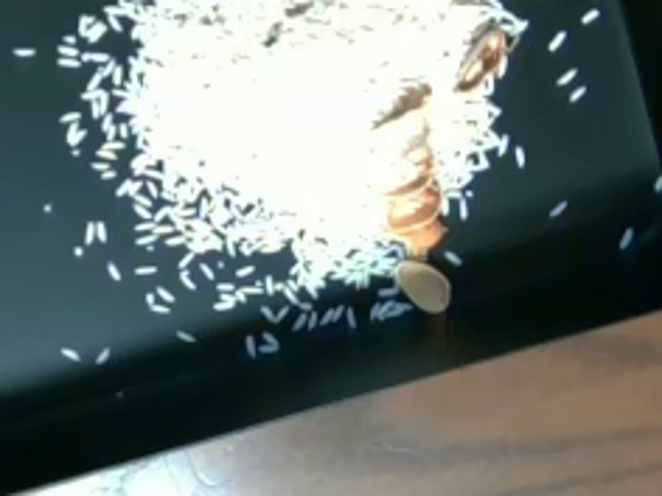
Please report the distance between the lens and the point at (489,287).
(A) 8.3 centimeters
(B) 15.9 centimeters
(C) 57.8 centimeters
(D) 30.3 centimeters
D
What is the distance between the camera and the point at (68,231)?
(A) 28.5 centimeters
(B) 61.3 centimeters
A
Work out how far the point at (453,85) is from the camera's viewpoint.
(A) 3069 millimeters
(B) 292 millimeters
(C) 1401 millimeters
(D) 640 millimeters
B
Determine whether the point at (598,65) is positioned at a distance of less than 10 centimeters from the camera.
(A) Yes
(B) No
B
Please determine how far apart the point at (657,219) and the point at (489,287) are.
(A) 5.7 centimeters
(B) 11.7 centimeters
A
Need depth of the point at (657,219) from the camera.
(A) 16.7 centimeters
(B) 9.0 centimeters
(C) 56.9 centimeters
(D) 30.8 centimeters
D
